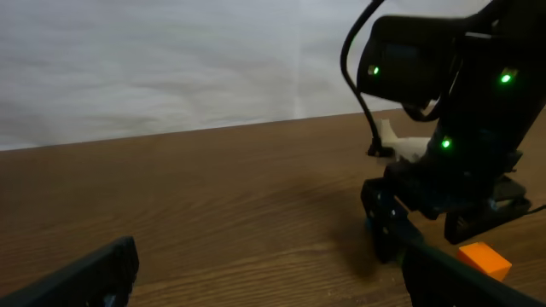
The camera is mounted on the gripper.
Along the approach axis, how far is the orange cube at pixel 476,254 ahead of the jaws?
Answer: approx. 75 millimetres
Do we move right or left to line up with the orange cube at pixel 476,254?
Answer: right
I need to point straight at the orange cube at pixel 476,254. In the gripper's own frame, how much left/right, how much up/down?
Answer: right: 138 millimetres, down: 70 millimetres
